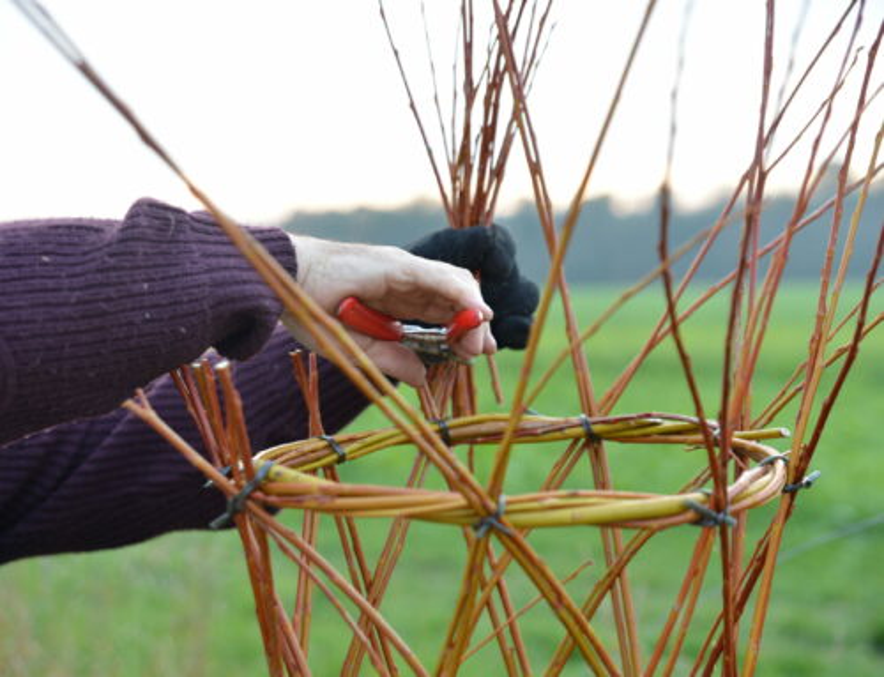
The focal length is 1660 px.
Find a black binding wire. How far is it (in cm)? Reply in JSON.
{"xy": [241, 499], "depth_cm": 101.2}
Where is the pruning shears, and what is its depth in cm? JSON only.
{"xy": [409, 333], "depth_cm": 130.3}
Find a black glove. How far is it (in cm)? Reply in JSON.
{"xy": [492, 276], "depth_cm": 140.2}
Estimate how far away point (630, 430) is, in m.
1.169
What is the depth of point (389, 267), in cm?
125.0
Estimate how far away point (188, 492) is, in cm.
156.9
